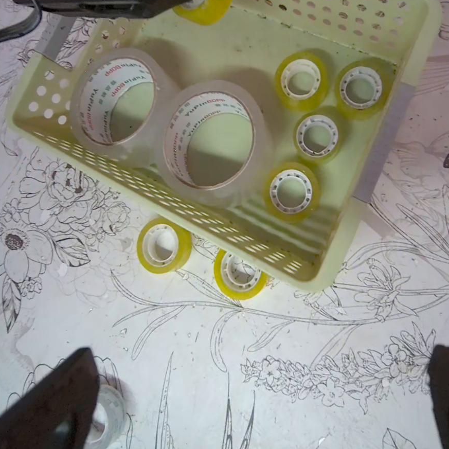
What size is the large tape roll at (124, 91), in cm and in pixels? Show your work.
Real span ~ 9.6 cm
Opposite edges: (102, 154), (140, 50)
Span in pixels = sqrt((140 - 102)**2 + (154 - 50)**2) = 111 px
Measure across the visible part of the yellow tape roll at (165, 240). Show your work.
Real span ~ 5.1 cm
Opposite edges: (138, 236), (187, 260)
Span in pixels = sqrt((187 - 138)**2 + (260 - 236)**2) = 55 px
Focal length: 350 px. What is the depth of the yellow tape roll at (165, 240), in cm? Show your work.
Depth = focal length * real span / span in pixels = 350 * 5.1 / 55 = 32.5 cm
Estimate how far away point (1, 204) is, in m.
0.373
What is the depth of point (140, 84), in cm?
36.7
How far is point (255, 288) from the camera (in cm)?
29.2
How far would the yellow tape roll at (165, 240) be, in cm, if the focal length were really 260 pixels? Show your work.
Depth = focal length * real span / span in pixels = 260 * 5.1 / 55 = 24.1 cm
